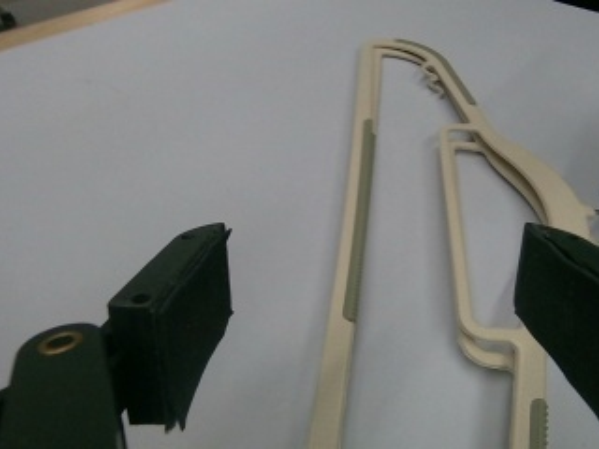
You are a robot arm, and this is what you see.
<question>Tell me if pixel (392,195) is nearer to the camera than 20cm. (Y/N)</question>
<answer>N.</answer>
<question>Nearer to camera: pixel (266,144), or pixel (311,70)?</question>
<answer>Pixel (266,144).</answer>
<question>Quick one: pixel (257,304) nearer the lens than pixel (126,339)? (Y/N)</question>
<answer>N.</answer>
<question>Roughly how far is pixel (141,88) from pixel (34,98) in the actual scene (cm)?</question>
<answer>About 7.7cm.</answer>
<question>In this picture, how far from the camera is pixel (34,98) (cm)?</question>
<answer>About 31.7cm.</answer>
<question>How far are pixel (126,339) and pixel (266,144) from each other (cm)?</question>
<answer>About 21.3cm.</answer>
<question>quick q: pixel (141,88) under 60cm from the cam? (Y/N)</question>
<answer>Y.</answer>
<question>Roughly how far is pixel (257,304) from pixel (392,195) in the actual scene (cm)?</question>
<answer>About 10.2cm.</answer>
